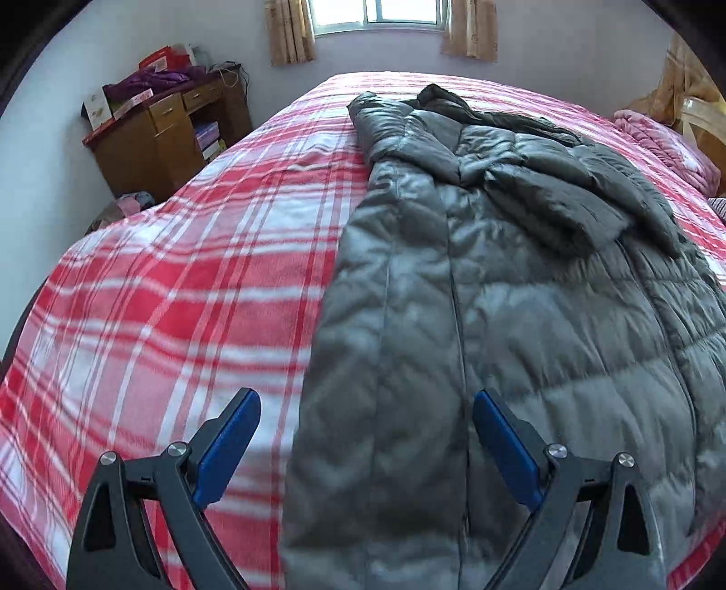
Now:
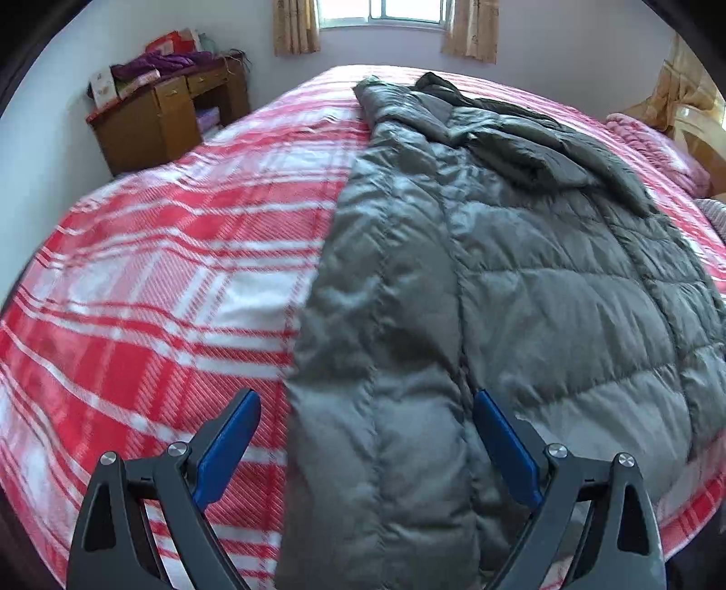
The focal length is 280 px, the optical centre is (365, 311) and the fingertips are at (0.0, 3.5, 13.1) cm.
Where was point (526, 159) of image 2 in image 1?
[560, 219]
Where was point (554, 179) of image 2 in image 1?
[592, 246]
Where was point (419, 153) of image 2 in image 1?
[426, 214]
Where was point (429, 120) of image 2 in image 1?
[436, 153]
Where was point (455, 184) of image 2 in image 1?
[471, 256]
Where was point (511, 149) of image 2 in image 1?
[540, 203]
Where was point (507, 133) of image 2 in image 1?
[531, 171]
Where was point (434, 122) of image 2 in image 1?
[442, 156]
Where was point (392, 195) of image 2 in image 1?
[390, 306]
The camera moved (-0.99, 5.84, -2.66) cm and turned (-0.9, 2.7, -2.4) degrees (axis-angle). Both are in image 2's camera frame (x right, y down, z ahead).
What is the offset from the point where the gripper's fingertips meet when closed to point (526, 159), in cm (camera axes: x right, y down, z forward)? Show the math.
Same point in image 1: (560, 219)
Lens distortion: too large to triangulate
Depth ~ 16.5 cm
Right of the camera ~ 12.4 cm
Down from the camera ~ -11.6 cm
From the fingertips = (right, down, depth) - fingertips = (12.4, -11.6, 16.5) - (0.0, 3.5, 13.1) = (12.4, -15.1, 3.4) cm
Would the fingertips close on that exact spot? no
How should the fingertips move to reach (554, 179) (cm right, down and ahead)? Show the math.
Same point in image 1: (592, 246)
Lens distortion: too large to triangulate
Depth ~ 16.2 cm
Right of the camera ~ 14.6 cm
Down from the camera ~ -10.2 cm
From the fingertips = (right, down, depth) - fingertips = (14.6, -10.2, 16.2) - (0.0, 3.5, 13.1) = (14.6, -13.7, 3.1) cm
Would the fingertips close on that exact spot? no
